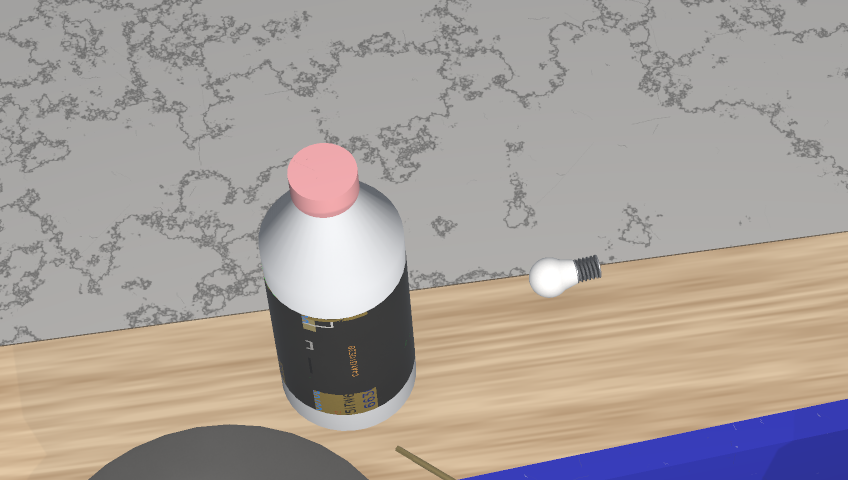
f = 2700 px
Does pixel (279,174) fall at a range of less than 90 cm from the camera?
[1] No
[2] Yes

1

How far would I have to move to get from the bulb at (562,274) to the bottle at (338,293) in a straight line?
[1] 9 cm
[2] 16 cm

2

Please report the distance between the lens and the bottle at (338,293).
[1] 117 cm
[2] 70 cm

1

